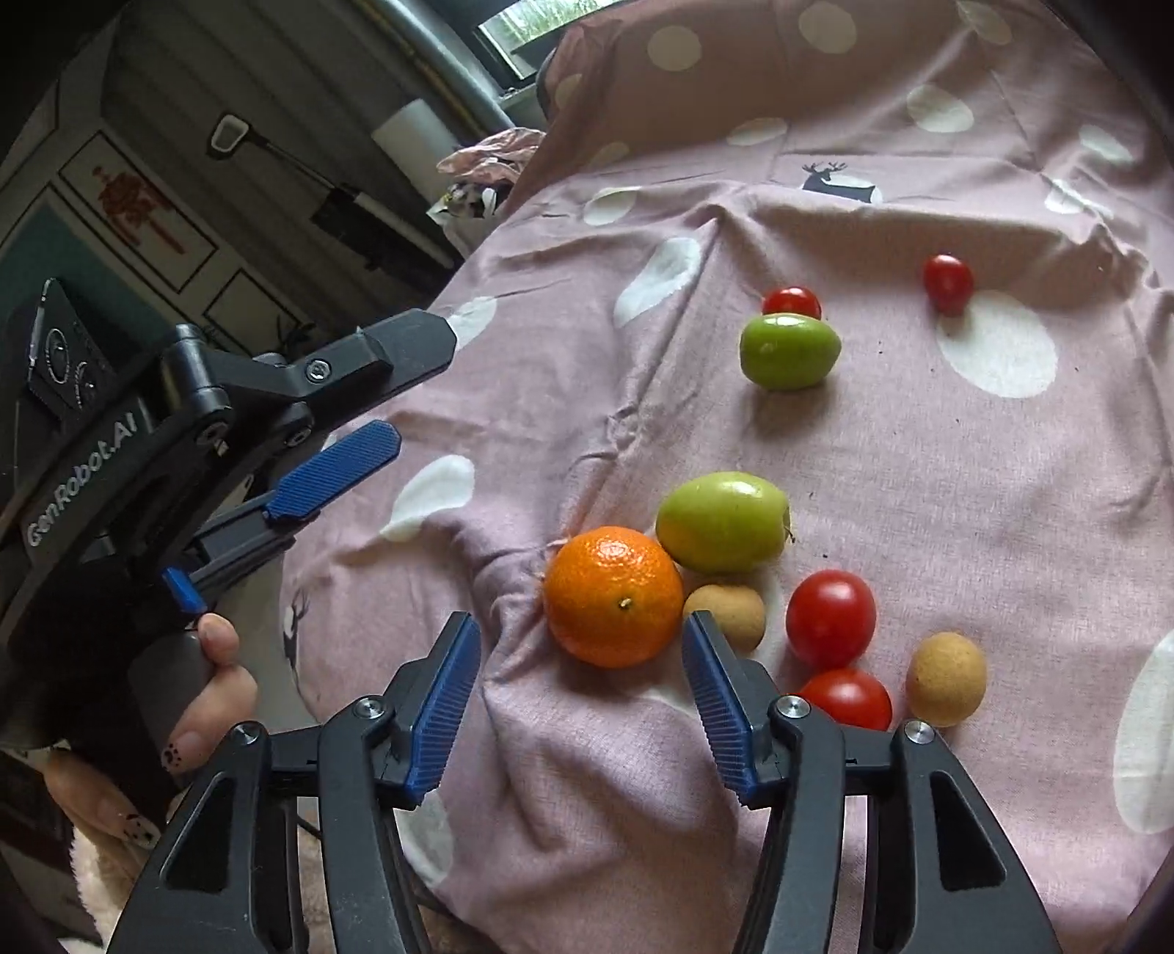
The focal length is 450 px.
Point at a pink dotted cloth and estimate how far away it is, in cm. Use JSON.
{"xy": [954, 470], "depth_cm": 12.5}
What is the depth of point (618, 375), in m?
0.20
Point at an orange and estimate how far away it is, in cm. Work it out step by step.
Location: (613, 596)
Opposite edges: (600, 527), (628, 667)
Span in pixels = √((628 - 600)² + (667 - 527)²) = 143 px
Real span ≈ 4.4 cm
Distance from the camera = focal length × real span / span in pixels = 450 × 4.4 / 143 = 13.8 cm
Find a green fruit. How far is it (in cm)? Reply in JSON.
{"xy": [723, 521], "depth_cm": 12.9}
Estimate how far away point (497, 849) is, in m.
0.13
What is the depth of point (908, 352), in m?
0.15
